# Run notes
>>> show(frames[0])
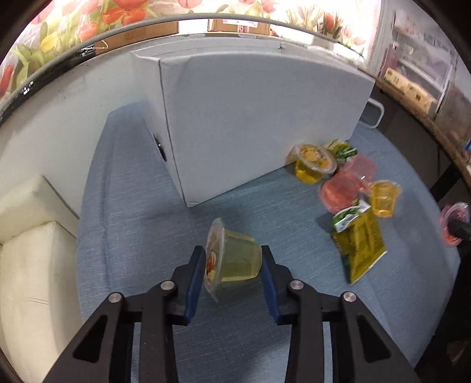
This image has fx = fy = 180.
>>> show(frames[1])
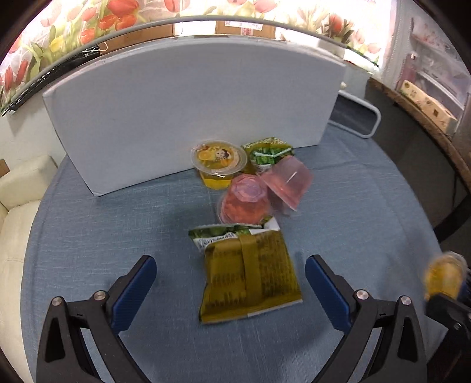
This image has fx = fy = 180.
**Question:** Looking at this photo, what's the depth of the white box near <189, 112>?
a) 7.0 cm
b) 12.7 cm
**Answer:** b) 12.7 cm

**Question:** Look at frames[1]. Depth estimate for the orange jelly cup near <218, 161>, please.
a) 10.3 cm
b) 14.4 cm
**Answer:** b) 14.4 cm

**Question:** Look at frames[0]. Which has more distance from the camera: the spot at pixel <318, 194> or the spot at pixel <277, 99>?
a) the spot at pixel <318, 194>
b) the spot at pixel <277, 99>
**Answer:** a) the spot at pixel <318, 194>

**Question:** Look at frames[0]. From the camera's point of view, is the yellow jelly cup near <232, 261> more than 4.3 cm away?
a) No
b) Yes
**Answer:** b) Yes

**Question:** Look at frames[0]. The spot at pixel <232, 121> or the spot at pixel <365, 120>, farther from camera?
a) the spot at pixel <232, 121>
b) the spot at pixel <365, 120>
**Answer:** b) the spot at pixel <365, 120>

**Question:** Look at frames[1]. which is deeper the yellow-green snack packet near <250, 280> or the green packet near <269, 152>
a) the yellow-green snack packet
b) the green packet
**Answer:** b) the green packet

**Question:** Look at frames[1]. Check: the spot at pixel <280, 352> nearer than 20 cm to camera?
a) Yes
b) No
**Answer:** a) Yes

